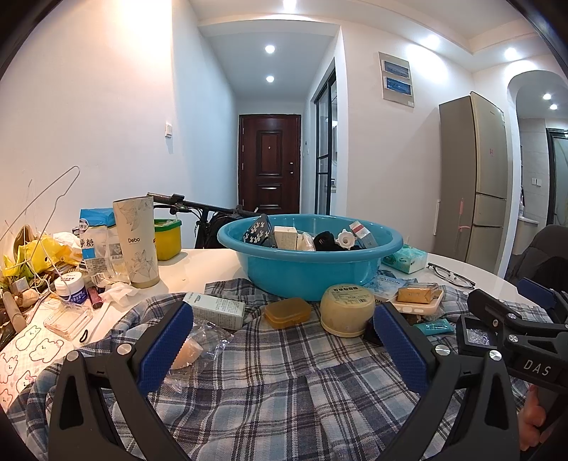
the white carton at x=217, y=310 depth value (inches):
9.7
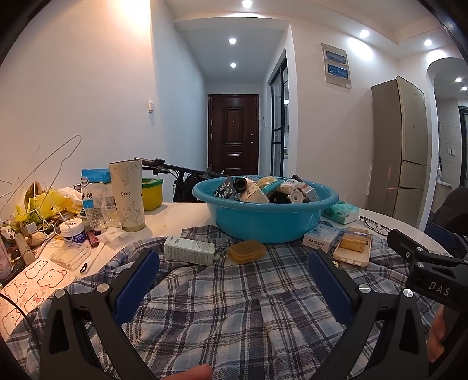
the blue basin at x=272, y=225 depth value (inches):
12.3
